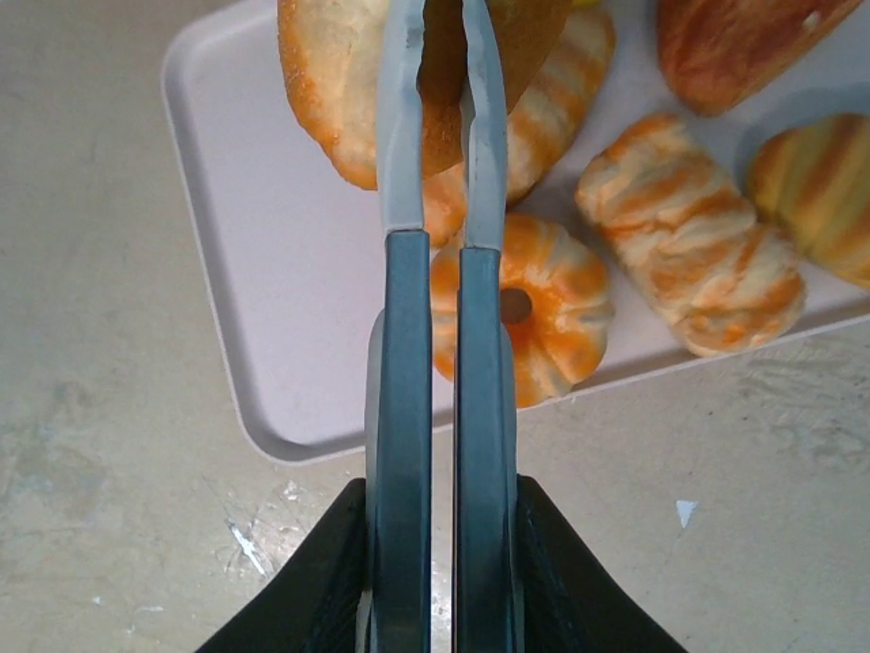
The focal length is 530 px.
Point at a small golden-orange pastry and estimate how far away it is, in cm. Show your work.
Pixel: (711, 268)
Endpoints: (611, 147), (775, 336)
Size in the image = √((775 − 611)² + (336 − 147)²) = 250 px
Physical size ≈ 10.6 cm
Depth = focal length × physical size ÷ size in the image = 530 × 10.6 ÷ 250 = 22.5 cm
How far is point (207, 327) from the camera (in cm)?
32.2
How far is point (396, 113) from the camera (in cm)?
9.4
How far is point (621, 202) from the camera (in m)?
0.235
